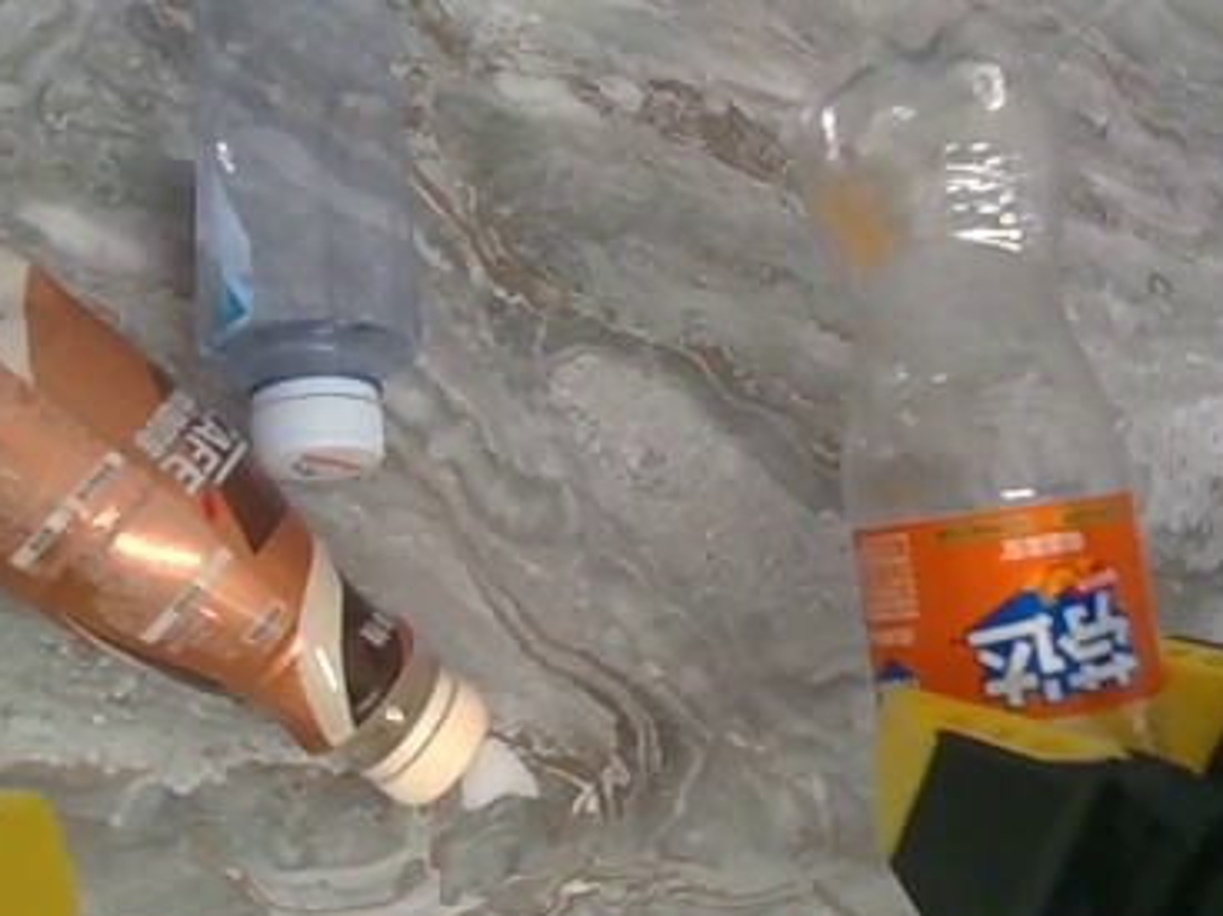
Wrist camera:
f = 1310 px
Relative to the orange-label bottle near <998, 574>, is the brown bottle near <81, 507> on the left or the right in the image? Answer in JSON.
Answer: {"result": "left"}
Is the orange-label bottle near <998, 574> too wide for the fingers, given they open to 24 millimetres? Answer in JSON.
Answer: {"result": true}
